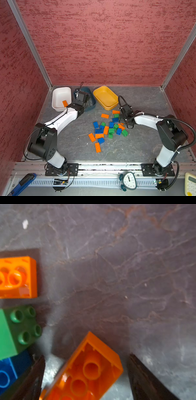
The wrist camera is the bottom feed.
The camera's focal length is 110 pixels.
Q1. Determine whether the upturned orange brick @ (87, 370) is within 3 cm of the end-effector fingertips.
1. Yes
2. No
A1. 1.

